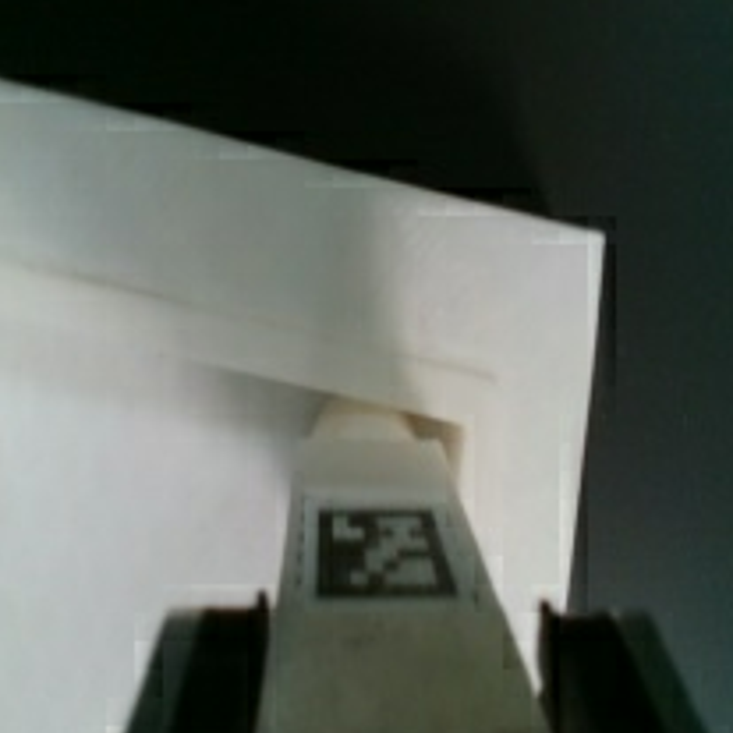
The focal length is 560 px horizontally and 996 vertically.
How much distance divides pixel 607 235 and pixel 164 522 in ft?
0.402

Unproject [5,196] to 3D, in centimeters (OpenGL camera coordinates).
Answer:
(-7.2, 1.9, -11.2)

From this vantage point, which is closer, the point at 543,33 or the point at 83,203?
the point at 83,203

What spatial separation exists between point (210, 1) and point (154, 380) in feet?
0.180

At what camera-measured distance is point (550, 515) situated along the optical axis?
12.3cm

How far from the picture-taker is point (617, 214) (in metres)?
0.145

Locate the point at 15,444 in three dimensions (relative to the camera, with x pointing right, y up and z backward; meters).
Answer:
(-0.089, -0.011, -0.143)

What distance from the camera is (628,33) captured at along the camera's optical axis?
141mm

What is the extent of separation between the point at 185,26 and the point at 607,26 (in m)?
0.105

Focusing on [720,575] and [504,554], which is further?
[720,575]

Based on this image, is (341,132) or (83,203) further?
(341,132)

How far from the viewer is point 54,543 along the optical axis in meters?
0.146

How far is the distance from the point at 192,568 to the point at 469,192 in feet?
0.297

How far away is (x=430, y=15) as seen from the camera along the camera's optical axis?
0.454ft

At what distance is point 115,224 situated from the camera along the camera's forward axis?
11.3 cm

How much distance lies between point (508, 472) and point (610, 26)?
0.071m

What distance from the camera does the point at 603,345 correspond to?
14.9cm

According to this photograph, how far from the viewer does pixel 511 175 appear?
0.143 m

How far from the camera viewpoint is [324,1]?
0.137m

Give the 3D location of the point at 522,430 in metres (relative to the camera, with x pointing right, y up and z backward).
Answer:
(0.034, -0.008, -0.121)

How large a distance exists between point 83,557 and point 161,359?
0.119 feet
